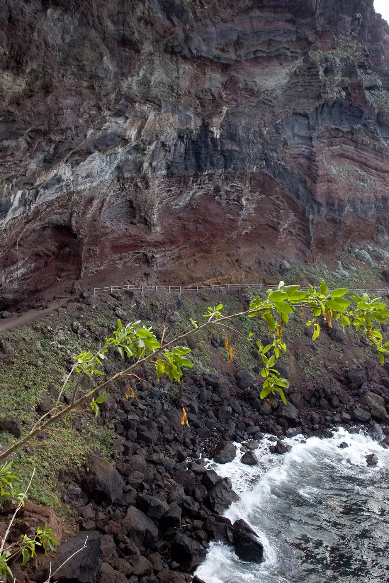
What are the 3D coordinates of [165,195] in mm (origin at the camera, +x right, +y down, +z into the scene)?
(-1668, -5301, 23219)

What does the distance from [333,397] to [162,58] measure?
17775 millimetres

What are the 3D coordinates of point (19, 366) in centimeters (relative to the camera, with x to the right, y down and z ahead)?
(-638, 274, 1462)

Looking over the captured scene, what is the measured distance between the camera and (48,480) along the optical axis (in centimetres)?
1077

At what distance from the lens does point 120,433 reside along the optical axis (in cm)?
1461

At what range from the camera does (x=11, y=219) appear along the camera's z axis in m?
17.2

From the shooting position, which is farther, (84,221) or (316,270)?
(316,270)

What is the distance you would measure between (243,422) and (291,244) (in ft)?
49.5

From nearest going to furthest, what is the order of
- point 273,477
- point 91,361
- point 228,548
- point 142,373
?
point 91,361
point 228,548
point 273,477
point 142,373

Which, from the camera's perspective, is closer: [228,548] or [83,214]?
[228,548]

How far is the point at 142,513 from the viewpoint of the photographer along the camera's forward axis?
37.2 feet

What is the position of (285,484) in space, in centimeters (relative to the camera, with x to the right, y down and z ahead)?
(335, 714, 1524)

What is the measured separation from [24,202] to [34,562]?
13494 mm

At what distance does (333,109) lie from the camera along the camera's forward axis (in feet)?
95.5

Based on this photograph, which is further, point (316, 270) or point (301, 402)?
point (316, 270)

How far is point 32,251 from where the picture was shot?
20451 mm

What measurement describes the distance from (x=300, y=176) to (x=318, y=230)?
423 centimetres

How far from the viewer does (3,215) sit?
53.6 ft

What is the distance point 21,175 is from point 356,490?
56.6 ft

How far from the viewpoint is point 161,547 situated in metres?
11.0

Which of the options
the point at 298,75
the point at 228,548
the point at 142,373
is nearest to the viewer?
the point at 228,548

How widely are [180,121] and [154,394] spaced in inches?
520

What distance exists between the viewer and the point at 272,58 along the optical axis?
22.8 m
